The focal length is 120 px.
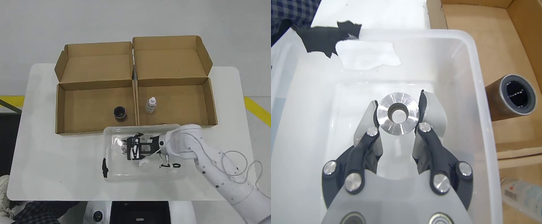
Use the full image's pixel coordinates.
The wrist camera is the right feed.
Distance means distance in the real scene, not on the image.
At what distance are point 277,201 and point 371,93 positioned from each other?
0.687 ft

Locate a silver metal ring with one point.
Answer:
[406, 124]

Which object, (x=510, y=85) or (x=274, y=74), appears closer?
(x=274, y=74)

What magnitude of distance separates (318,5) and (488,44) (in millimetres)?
473

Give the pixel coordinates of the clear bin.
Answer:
(476, 80)

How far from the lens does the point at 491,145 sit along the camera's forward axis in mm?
94

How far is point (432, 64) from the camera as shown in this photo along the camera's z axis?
0.157m

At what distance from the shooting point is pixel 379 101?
0.195 m

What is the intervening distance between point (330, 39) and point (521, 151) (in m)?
0.233

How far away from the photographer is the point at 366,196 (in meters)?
0.055

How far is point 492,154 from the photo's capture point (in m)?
0.093

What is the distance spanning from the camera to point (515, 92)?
0.464 ft

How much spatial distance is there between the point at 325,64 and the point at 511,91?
0.246 metres

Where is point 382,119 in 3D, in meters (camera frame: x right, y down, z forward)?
(-0.023, 0.007, 0.105)

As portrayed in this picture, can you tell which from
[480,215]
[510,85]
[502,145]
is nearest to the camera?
[480,215]

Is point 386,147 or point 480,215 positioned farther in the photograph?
point 386,147

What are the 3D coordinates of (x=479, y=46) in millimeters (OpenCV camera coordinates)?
(144, -129, 223)

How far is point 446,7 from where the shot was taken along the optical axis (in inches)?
9.44

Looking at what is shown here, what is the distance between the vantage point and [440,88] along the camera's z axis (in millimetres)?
186
